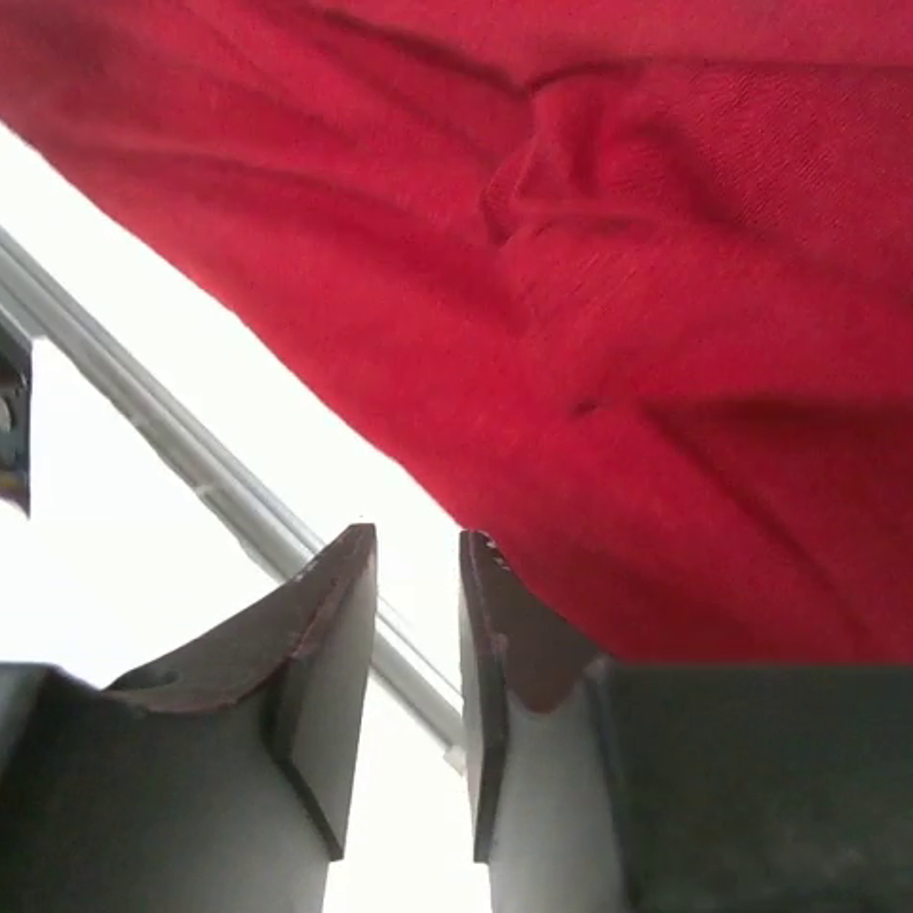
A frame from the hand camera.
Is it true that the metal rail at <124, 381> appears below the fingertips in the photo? no
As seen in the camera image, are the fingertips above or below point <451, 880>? above
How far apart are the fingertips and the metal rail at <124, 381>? roughly 22.6 cm
